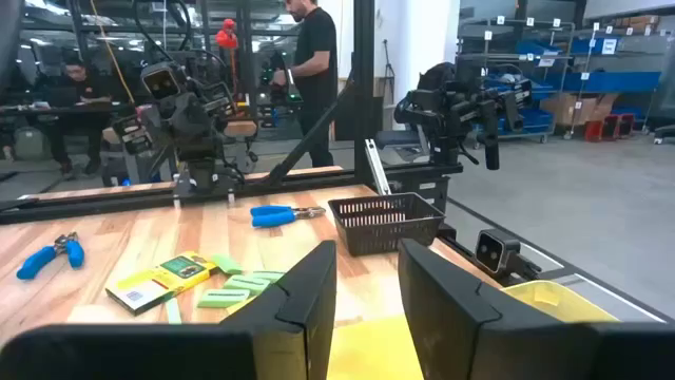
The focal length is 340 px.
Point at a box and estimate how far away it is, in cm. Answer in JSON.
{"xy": [151, 286], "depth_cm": 41.5}
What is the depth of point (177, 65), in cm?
53.7
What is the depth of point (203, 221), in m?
0.629
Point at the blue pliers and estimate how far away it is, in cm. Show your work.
Location: (270, 215)
Edge pixels: (252, 216), (315, 216)
Apparent span = 315 - 252 = 63 px
True span ≈ 11.5 cm
Depth = focal length · true span / apparent span = 340 · 11.5 / 63 = 62.1 cm
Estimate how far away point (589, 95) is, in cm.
479.1
